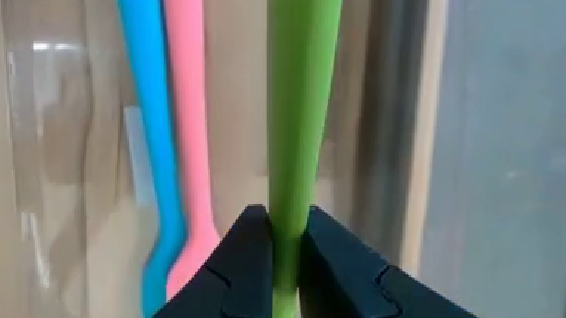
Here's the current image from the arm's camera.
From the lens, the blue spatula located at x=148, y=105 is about two hundred three millimetres away.
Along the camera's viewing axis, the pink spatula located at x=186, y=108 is two hundred six millimetres out.
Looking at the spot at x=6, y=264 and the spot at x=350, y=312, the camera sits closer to the spot at x=350, y=312.
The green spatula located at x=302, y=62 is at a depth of seventy-five millimetres.
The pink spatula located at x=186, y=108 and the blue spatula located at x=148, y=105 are seventeen millimetres apart.
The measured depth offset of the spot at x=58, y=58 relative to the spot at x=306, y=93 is one hundred twenty-one millimetres.
